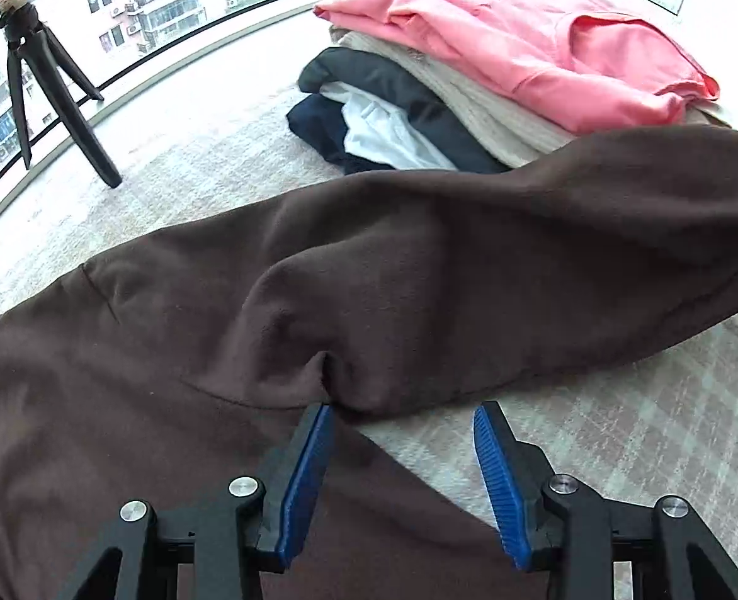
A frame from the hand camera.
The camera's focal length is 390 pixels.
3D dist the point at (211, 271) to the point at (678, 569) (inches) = 8.4
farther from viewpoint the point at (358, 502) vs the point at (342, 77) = point at (342, 77)
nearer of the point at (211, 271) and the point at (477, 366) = point at (477, 366)
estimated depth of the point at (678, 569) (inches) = 1.5
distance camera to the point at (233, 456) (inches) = 6.1
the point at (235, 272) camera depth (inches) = 7.6
